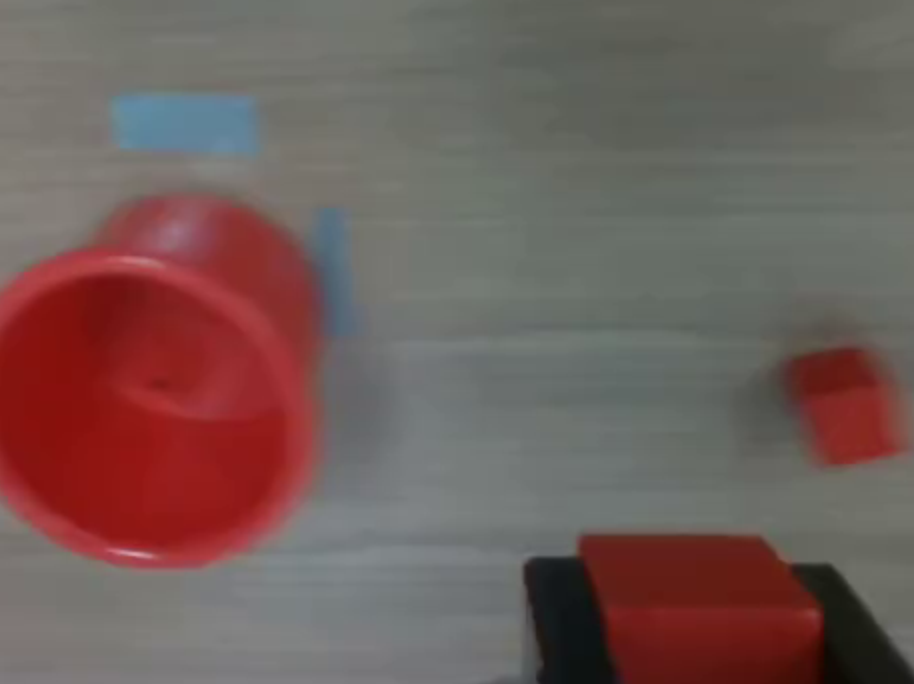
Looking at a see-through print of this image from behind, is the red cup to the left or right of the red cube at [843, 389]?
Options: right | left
right
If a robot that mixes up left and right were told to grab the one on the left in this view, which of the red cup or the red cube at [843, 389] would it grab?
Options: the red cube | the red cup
the red cube
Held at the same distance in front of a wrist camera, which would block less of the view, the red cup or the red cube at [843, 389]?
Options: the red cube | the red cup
the red cube
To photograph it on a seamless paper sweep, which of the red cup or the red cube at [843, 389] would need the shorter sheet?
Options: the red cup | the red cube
the red cube
